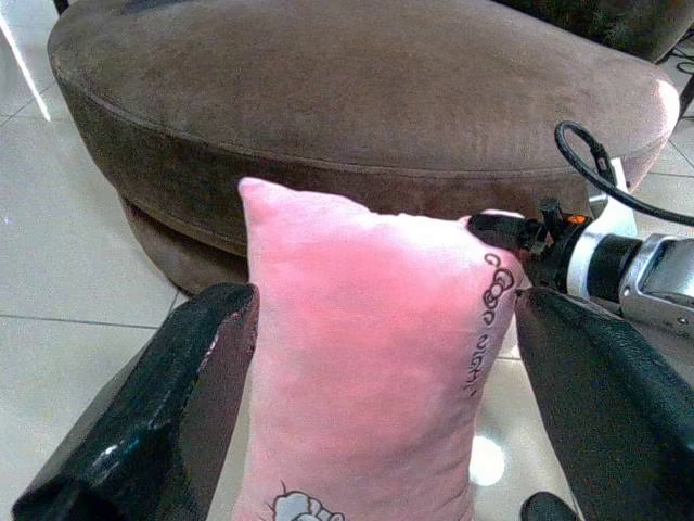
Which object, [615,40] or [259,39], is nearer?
[259,39]

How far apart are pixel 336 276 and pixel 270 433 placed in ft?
0.525

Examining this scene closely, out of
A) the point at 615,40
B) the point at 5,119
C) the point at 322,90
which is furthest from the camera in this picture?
the point at 5,119

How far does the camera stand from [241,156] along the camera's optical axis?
38.8cm

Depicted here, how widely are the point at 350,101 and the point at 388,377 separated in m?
0.233

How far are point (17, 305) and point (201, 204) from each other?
43.9 cm

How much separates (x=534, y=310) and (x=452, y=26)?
0.460 meters

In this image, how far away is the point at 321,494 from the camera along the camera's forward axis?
38.6 cm

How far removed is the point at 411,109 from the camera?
1.249 ft

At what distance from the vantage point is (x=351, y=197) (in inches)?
15.53

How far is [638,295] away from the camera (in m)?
0.266

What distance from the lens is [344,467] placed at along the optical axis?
1.222ft

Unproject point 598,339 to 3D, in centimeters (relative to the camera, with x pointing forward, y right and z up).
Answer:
(7.2, 4.1, -1.3)

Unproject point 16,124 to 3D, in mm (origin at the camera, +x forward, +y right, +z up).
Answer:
(988, -755, 307)

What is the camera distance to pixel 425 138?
37.5 centimetres

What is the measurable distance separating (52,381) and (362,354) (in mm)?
487

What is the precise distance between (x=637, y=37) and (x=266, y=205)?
524 mm

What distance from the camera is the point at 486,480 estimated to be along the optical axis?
21.66 inches

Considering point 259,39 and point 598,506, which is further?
point 259,39

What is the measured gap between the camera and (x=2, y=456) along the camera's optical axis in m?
0.519

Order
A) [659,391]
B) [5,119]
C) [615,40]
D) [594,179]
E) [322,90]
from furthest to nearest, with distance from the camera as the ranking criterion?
[5,119], [615,40], [322,90], [594,179], [659,391]

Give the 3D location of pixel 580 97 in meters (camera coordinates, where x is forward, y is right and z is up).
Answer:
(0.427, 0.223, 0.159)

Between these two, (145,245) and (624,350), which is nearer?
(624,350)
